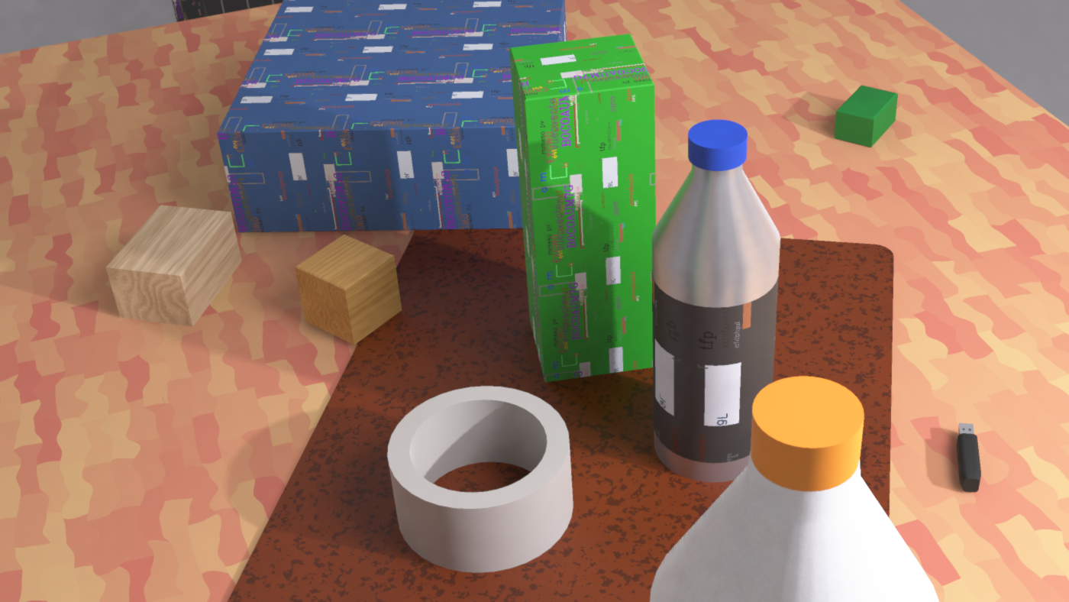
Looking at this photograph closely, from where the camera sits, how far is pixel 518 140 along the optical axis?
0.849 m

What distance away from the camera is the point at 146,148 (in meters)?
1.173

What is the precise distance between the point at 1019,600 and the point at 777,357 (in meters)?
0.227

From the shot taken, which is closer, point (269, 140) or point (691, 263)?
point (691, 263)

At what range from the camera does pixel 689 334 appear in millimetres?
751

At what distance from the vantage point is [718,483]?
0.808m

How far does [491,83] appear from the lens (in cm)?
104.0

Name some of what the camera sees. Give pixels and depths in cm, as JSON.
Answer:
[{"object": "block", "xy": [175, 265], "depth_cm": 95.1}, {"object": "plug", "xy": [968, 458], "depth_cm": 79.6}]

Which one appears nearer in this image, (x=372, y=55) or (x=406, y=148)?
(x=406, y=148)

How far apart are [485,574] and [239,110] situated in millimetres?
436

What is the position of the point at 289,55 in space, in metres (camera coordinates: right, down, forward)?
(-0.191, -0.192, 1.098)

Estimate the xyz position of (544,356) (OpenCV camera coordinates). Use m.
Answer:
(0.006, 0.035, 0.877)

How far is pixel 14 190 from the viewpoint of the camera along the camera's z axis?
3.707 ft

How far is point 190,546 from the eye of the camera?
0.795 metres

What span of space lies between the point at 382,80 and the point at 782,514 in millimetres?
726

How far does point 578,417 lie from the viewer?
86.1 cm

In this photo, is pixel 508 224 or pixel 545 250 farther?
pixel 508 224

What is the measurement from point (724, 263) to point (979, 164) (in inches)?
17.20
